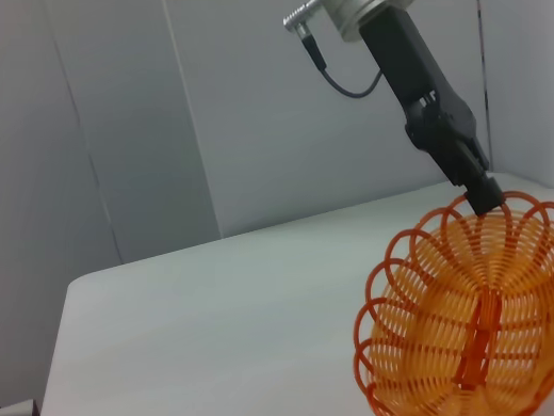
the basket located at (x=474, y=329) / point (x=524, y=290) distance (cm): 3.9
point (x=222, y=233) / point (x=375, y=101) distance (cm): 26.5
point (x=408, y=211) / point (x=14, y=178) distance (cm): 70.1
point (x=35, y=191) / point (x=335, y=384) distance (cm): 83.3
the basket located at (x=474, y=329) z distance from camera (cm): 41.0
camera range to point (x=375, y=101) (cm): 83.8
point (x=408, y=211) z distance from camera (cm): 80.7
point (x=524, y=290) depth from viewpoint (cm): 40.4
